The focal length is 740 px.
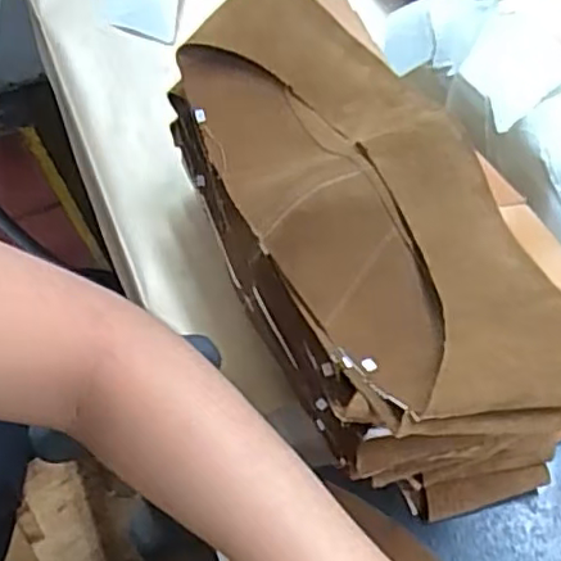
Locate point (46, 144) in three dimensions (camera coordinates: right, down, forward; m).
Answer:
(-0.292, -0.170, 0.929)

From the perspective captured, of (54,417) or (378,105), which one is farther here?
(378,105)

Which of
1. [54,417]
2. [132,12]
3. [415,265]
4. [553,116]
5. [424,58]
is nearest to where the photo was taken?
[54,417]

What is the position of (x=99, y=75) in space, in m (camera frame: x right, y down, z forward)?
(-0.160, -0.181, 0.660)

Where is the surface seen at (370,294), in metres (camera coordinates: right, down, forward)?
(0.050, 0.008, 0.409)

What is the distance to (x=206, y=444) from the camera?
0.330 meters

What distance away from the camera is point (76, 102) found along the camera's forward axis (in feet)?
2.138

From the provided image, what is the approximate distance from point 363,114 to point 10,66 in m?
0.531

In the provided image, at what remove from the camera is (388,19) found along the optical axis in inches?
26.11

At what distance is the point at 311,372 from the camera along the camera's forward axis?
1.411 ft

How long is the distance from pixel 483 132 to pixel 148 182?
0.844 feet

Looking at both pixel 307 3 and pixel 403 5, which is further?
pixel 403 5

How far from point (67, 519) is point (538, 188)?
0.491 m

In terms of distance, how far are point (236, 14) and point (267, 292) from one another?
0.184m

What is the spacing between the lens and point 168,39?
67.1cm

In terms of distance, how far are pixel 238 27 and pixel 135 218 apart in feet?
0.588

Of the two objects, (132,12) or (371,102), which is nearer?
(371,102)

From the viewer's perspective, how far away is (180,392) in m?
0.336

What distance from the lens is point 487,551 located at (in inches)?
16.55

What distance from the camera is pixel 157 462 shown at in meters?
0.337

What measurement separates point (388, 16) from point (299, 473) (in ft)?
1.554

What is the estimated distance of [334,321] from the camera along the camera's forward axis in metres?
0.407

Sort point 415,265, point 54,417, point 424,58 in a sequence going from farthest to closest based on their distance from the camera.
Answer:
point 424,58, point 415,265, point 54,417
